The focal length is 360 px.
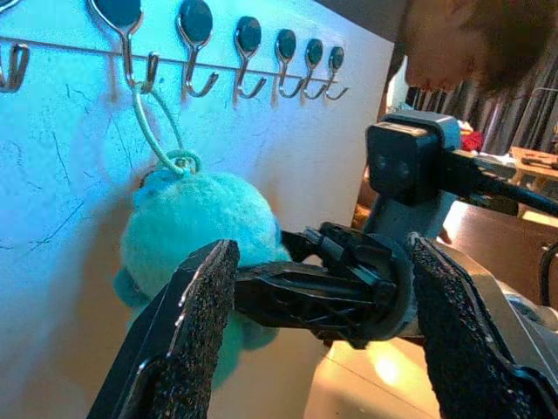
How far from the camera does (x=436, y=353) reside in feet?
0.28

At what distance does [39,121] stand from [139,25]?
0.05m

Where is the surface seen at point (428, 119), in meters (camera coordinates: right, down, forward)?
(0.073, -0.045, 0.177)

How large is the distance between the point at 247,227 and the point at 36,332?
99mm

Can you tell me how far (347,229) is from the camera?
203 mm

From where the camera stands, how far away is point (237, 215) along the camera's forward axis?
138 mm

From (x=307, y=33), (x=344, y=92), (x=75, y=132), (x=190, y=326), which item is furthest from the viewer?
(x=344, y=92)

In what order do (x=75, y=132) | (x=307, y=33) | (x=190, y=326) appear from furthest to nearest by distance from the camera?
1. (x=307, y=33)
2. (x=75, y=132)
3. (x=190, y=326)

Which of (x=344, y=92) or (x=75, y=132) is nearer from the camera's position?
(x=75, y=132)

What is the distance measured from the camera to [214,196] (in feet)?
0.45

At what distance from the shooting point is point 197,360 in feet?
0.26

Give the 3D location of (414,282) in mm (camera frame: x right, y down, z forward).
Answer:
(40, 22, 106)

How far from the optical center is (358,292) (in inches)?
6.24

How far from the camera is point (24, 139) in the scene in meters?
0.12

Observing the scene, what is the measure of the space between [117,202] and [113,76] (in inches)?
2.15

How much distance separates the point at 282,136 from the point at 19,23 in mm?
191

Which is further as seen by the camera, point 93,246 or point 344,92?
point 344,92

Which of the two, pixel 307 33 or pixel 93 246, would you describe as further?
pixel 307 33

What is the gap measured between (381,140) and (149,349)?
0.15m

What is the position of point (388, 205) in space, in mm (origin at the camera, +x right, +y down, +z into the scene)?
(58, -2, 194)

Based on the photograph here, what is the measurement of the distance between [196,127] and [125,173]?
48 millimetres

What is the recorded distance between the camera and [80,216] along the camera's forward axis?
0.15 meters

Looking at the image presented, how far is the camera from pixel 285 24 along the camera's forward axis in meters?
0.23
